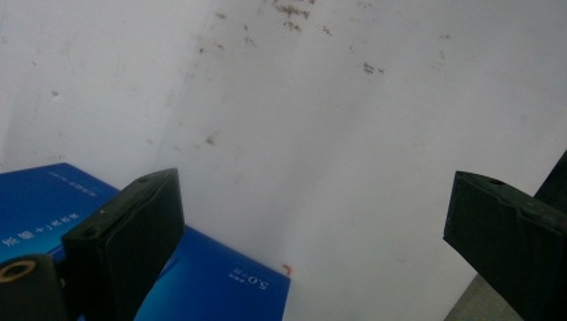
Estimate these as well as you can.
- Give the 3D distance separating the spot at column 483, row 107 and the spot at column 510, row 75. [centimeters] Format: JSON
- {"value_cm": 2.9}
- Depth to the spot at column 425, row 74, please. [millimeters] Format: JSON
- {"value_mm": 223}
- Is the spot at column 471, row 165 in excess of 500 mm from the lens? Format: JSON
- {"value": false}
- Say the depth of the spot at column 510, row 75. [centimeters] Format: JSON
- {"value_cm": 21.6}
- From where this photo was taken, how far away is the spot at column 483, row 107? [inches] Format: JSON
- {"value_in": 8.7}
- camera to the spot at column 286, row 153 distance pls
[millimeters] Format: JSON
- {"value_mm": 248}
